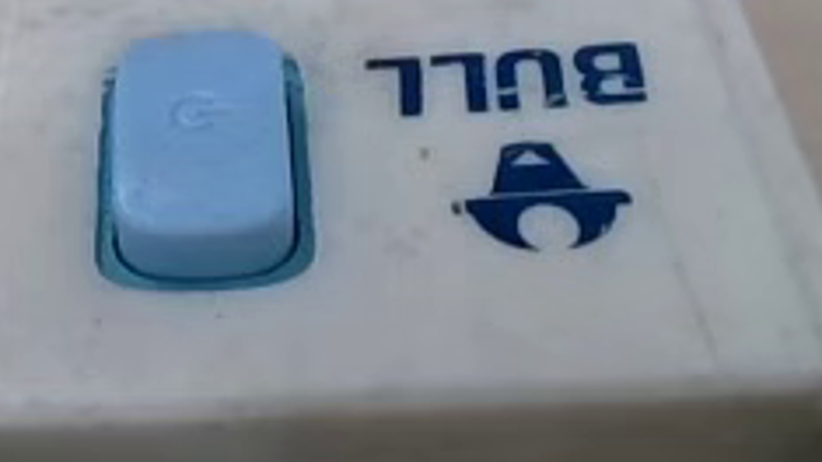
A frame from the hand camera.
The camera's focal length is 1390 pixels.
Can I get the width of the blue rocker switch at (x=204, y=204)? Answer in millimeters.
11 mm.
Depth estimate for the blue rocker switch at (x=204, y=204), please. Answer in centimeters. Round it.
8 cm.
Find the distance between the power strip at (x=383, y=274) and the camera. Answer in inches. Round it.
3 in.
